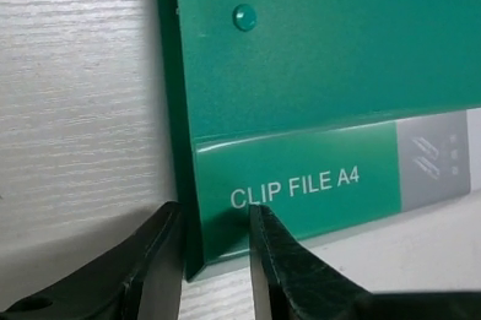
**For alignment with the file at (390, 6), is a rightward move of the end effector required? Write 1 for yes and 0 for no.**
1

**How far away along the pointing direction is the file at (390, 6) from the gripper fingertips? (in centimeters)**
Approximately 7.3 centimeters

